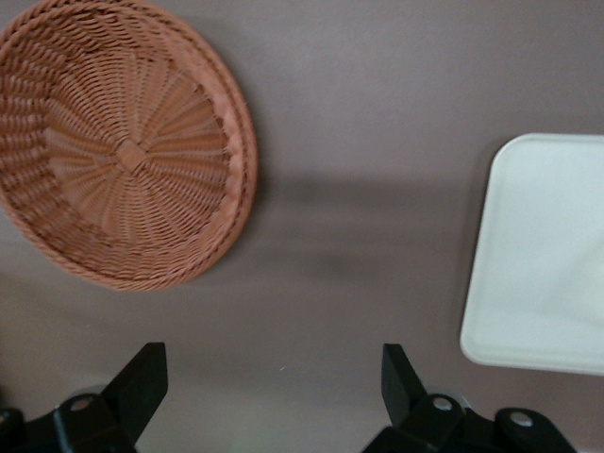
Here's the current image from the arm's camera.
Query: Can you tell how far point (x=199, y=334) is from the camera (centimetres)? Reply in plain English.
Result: Estimated at 48.4cm.
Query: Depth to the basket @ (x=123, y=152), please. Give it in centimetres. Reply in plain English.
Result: Close to 40.4cm.
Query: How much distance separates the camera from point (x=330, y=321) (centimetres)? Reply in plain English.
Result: Approximately 45.5cm.
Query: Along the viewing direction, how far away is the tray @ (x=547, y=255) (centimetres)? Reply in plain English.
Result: Roughly 39.6cm from the viewpoint.
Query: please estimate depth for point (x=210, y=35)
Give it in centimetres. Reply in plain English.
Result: Estimated at 36.8cm.
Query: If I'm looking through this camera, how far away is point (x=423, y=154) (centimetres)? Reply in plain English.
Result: Approximately 38.1cm.
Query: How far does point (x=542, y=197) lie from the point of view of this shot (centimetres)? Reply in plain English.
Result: It's about 37.8cm away.
